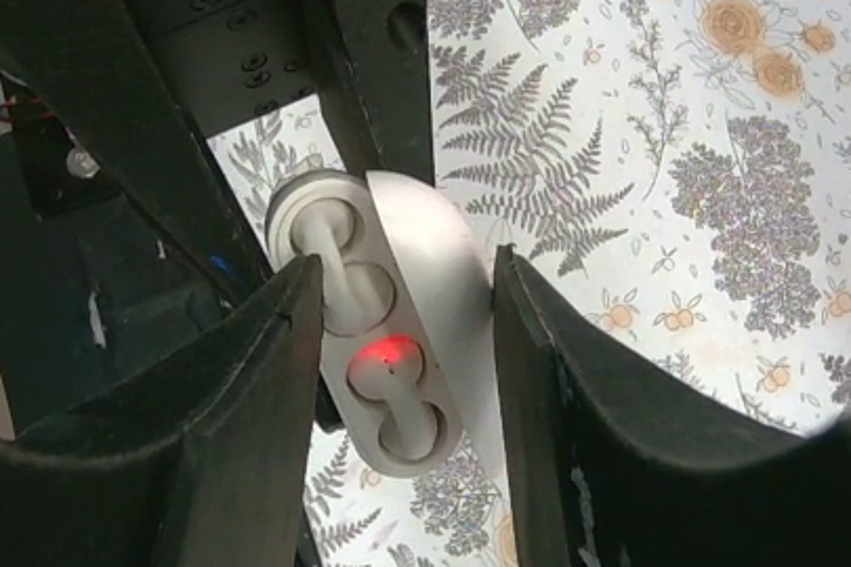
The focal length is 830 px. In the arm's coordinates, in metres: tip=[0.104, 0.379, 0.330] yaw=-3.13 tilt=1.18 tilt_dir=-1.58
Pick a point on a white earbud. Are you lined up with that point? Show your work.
White earbud: at (383, 372)
Spot straight below the gripper: (404, 284)
Error right in the image ~ -0.003 m
Error up in the image ~ -0.016 m
Image right, in the arm's axes = (cos(yaw), sin(yaw)) = (cos(-3.13), sin(-3.13)) = (-1.000, -0.012)
Image up, in the arm's axes = (-sin(yaw), cos(yaw)) = (0.012, -1.000)
Move = error right * image right + error up * image up = -0.003 * (-1.000, -0.012) + (-0.016) * (0.012, -1.000) = (0.003, 0.016) m
New position = tip + move = (0.104, 0.379) + (0.003, 0.016) = (0.107, 0.395) m
Length of the move = sqrt(0.003**2 + 0.016**2) = 0.016 m
Lined up (within 0.02 m)? 0.016 < 0.02, so yes
